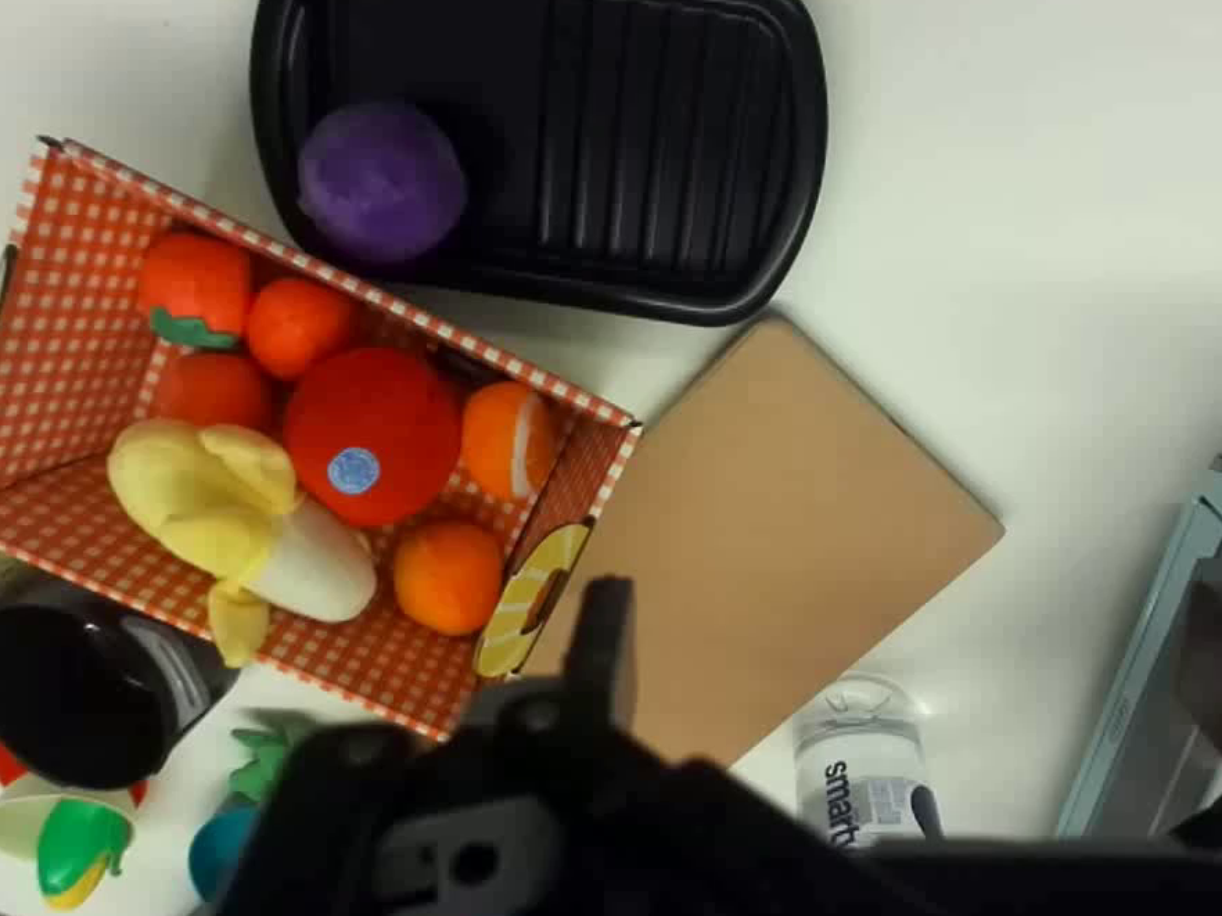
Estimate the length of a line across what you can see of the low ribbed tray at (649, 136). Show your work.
Physical span ~ 25.7 cm
Edges: (259, 154), (825, 154)
Span in pixels = 825 - 259 = 566 px
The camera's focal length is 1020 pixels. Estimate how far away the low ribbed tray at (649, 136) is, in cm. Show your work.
Distance from the camera = focal length * physical span / span in pixels = 1020 * 25.7 / 566 = 46.3 cm
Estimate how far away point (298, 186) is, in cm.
44.7
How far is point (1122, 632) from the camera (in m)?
0.567
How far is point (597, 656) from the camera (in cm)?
12.9
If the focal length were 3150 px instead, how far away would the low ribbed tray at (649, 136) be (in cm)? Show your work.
Distance from the camera = focal length * physical span / span in pixels = 3150 * 25.7 / 566 = 143.0 cm
